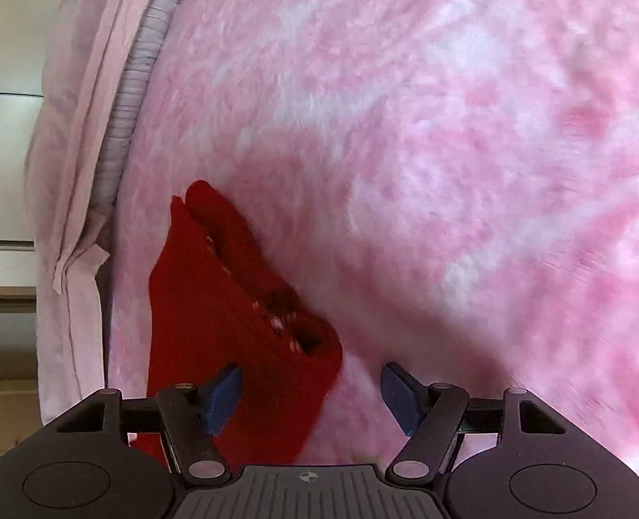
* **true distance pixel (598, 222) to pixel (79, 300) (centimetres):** 71.7
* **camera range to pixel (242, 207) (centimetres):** 26.5
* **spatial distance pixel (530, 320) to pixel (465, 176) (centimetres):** 6.8
